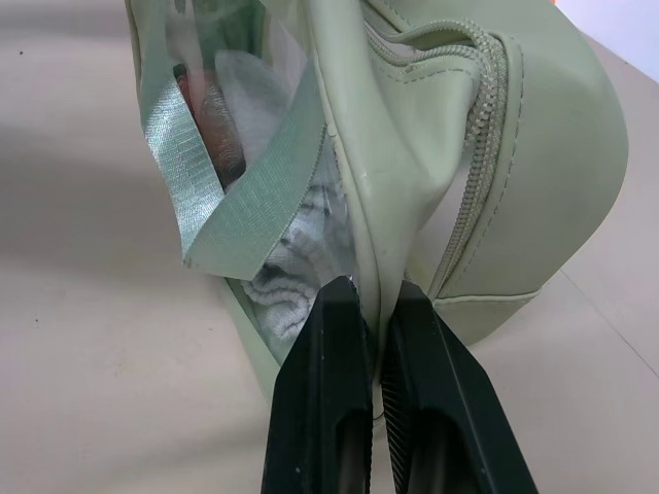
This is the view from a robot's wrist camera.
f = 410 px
The camera depth at the point at column 346, row 153 is 74 millimeters.
Of the point at column 167, row 334 and the point at column 409, row 479, the camera is closer to the point at column 409, row 479.
Seen from the camera, the point at column 556, row 68 lies at a depth of 84 millimeters.
